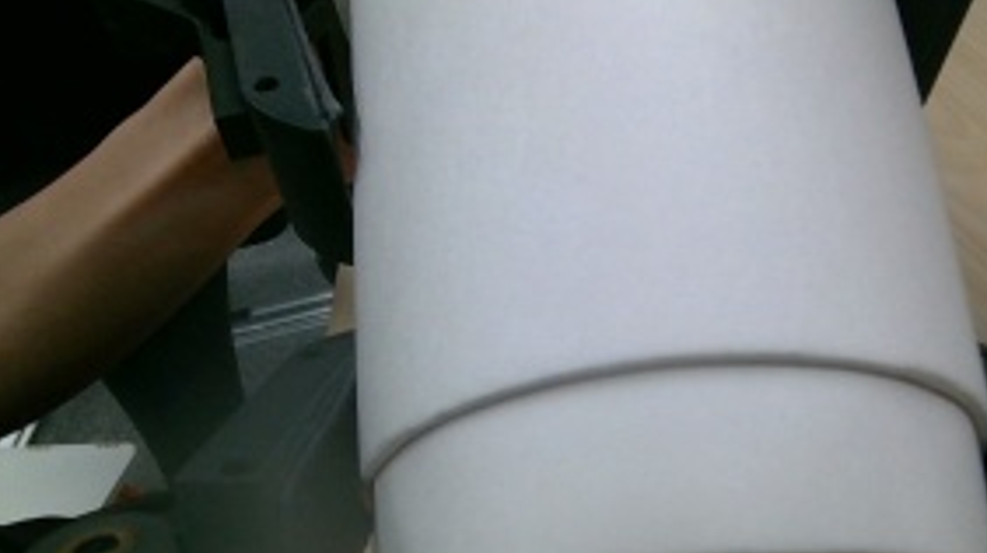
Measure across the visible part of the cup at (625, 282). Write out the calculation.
Physical size: about 5.6 cm
Opposite edges: (357, 298), (958, 264)
Apparent size = sqrt((958 - 357)^2 + (298 - 264)^2) = 602 px
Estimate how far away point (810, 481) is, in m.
0.051
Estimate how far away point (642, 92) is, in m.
0.062
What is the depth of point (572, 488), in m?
0.051
